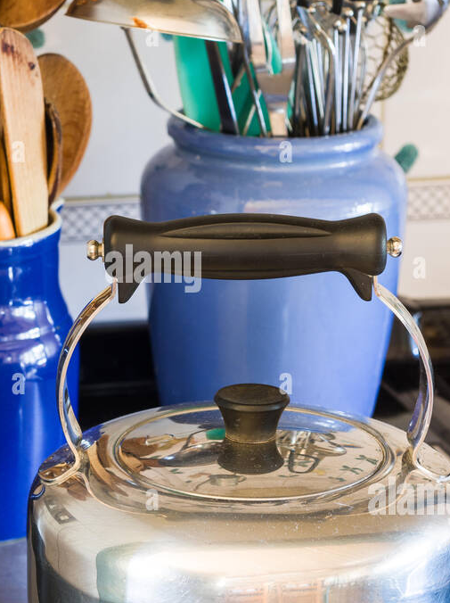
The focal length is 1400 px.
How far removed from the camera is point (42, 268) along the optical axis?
32.0 inches

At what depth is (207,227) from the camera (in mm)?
653

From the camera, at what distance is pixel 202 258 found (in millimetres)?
654

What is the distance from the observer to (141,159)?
1.06m

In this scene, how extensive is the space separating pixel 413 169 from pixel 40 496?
567 millimetres

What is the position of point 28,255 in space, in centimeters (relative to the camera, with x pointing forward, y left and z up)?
(80, 11, 3)

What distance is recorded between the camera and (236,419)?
640 millimetres

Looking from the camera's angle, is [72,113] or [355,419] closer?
[355,419]

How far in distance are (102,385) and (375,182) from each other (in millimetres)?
311

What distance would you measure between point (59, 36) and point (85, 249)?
0.16 metres

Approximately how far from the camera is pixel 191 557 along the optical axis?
582mm

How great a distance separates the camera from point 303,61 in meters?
0.82

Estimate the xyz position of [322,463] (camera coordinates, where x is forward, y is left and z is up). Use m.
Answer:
(0.64, -0.04, -0.07)

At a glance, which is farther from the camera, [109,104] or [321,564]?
[109,104]

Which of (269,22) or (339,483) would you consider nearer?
(339,483)

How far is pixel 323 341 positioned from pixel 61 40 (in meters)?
0.32

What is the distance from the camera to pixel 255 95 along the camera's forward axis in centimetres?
83

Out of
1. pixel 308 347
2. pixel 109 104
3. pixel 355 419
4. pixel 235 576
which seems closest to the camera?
pixel 235 576

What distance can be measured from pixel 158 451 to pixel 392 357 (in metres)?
0.46

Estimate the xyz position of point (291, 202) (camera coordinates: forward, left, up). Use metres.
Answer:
(0.82, -0.04, 0.06)

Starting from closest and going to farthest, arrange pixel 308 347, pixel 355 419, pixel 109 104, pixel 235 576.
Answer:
1. pixel 235 576
2. pixel 355 419
3. pixel 308 347
4. pixel 109 104

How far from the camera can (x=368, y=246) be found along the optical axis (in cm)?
65

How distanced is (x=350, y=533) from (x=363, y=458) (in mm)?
61
